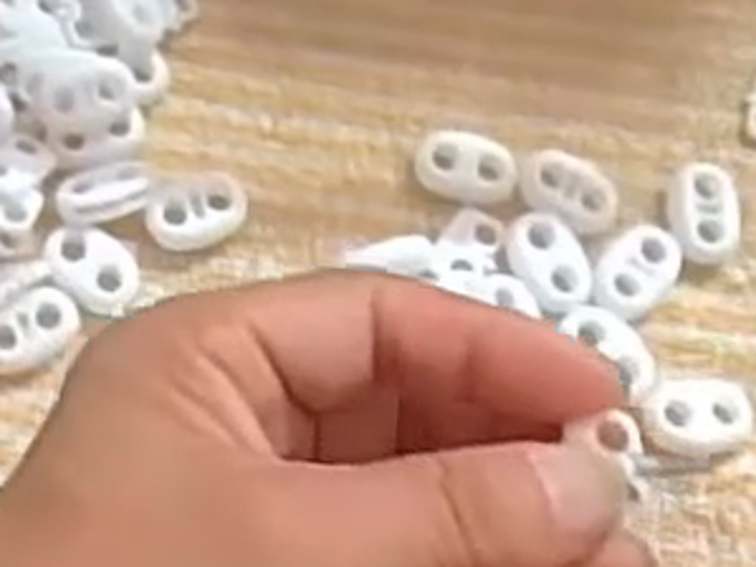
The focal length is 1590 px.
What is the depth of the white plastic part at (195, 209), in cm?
34.7
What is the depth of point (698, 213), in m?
0.35
